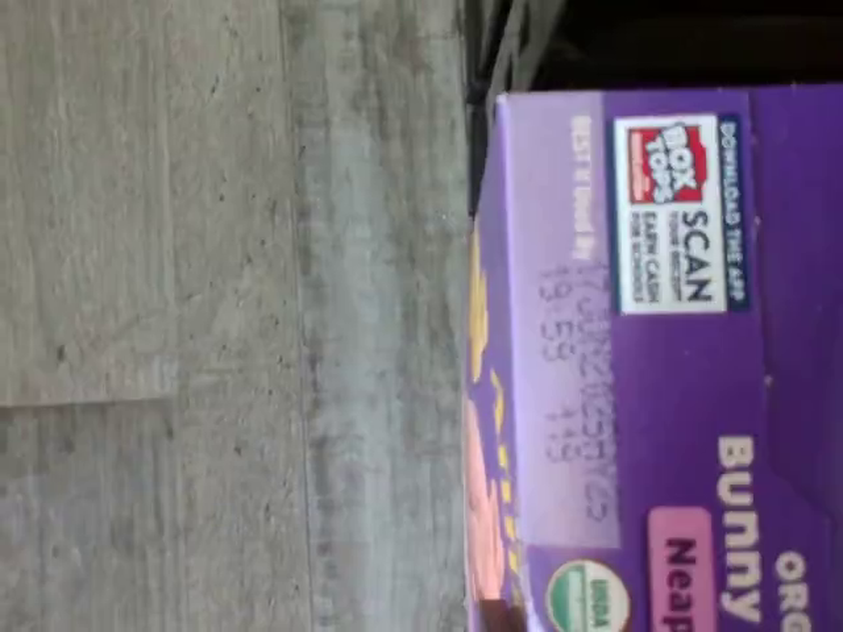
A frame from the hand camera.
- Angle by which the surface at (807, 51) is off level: 37 deg
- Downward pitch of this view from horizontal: 86 deg
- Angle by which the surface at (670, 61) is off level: 56 deg
